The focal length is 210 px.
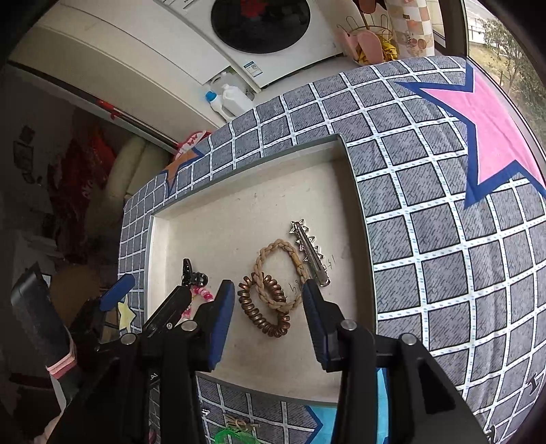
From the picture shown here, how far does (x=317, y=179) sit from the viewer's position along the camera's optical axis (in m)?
0.192

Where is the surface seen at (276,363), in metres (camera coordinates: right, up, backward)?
(0.009, -0.122, -0.170)

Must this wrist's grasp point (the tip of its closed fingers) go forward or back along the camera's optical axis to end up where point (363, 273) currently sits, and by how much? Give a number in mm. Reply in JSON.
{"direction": "forward", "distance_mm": 20}

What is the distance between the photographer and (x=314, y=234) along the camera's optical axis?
18.0 centimetres

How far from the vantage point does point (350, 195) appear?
170 millimetres

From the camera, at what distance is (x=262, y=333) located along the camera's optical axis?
184 mm

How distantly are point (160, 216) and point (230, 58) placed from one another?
1146 mm

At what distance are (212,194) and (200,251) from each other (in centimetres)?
7.3

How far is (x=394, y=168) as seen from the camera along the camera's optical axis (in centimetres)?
15.4

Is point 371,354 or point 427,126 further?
point 427,126

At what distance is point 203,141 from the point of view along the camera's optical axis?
305 mm

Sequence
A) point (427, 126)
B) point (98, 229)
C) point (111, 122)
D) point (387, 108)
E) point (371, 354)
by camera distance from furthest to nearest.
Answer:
1. point (98, 229)
2. point (111, 122)
3. point (387, 108)
4. point (427, 126)
5. point (371, 354)

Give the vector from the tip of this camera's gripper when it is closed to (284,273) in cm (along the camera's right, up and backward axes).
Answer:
(1.5, 0.0, -5.8)

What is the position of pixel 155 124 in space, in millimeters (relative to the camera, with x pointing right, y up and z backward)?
(-597, 579, -895)

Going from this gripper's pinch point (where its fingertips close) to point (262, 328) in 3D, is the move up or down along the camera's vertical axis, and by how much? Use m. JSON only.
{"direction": "down", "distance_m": 0.049}

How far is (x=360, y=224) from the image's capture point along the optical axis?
0.159 metres

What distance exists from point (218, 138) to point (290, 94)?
127 mm

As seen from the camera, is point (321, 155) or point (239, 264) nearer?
point (321, 155)

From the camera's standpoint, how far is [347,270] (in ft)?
0.517

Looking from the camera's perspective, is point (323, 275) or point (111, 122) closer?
point (323, 275)

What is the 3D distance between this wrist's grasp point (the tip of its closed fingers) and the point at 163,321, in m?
0.083

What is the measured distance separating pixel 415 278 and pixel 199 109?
3.964 ft

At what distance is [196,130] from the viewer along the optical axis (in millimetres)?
1055

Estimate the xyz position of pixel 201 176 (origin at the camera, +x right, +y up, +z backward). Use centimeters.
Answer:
(-9.8, 8.4, -29.6)

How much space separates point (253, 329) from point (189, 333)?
0.436ft

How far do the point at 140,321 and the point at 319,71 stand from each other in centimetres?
138.7

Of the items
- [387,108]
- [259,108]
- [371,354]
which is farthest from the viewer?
[259,108]
